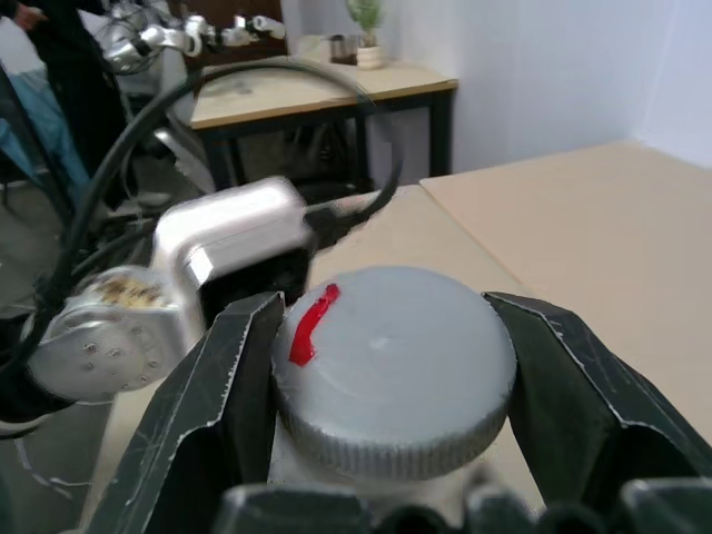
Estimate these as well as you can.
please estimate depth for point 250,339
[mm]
71 mm
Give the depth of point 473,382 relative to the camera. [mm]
77 mm
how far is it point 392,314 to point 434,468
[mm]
30 mm
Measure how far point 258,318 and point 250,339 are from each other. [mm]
6 mm
